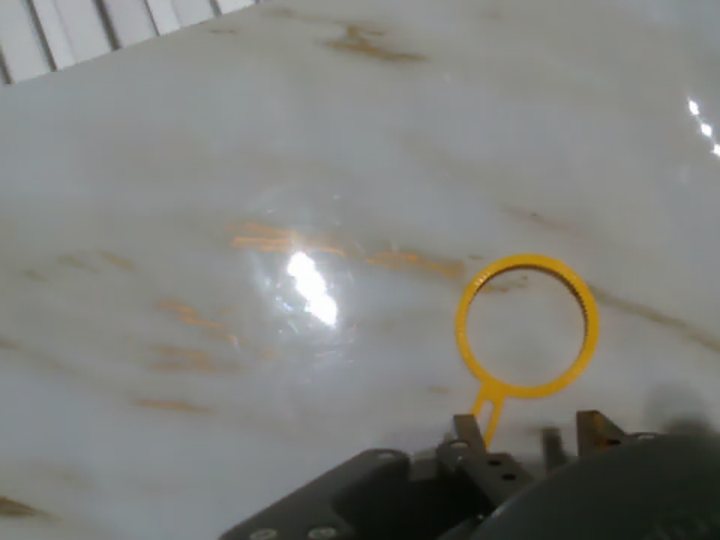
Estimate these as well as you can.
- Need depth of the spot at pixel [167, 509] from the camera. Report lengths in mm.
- 268 mm.
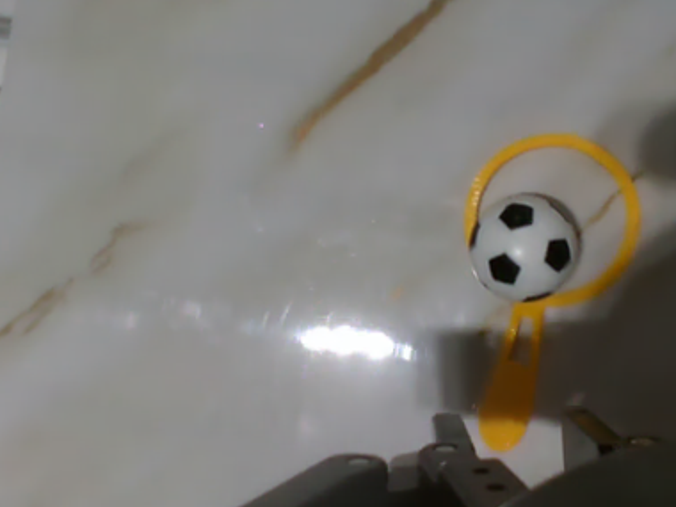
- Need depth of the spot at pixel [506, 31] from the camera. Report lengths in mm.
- 284 mm.
